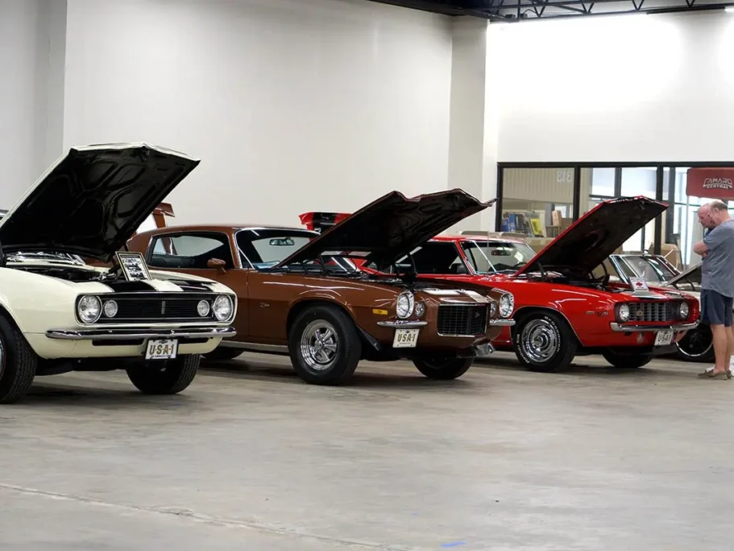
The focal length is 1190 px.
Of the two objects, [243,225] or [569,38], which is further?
[569,38]

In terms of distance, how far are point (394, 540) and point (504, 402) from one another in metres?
4.88

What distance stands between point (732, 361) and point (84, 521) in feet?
28.6

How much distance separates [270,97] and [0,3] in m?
4.50

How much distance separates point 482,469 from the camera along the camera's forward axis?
6.35 m

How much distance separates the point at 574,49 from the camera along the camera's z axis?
2140 cm

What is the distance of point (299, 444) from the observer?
275 inches

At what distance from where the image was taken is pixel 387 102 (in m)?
20.7

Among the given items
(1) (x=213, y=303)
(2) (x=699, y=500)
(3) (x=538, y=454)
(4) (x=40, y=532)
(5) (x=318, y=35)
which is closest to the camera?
(4) (x=40, y=532)

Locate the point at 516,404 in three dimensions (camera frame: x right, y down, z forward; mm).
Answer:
(1171, 1013, 9328)

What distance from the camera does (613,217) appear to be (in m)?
12.2

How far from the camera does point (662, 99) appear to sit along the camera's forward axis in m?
20.5

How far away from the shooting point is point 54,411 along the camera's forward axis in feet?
26.6

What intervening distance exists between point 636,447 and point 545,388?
3314 mm

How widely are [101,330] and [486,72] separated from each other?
586 inches

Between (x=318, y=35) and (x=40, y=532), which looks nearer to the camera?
(x=40, y=532)

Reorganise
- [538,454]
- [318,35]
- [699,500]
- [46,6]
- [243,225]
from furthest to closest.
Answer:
1. [318,35]
2. [46,6]
3. [243,225]
4. [538,454]
5. [699,500]

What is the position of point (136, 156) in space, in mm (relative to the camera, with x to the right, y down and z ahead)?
(-1608, -826, 8282)

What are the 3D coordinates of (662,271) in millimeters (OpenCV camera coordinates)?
(3754, -51, 15069)

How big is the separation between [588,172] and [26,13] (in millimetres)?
10203

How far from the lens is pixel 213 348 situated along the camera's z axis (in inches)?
349

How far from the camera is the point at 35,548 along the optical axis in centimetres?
434
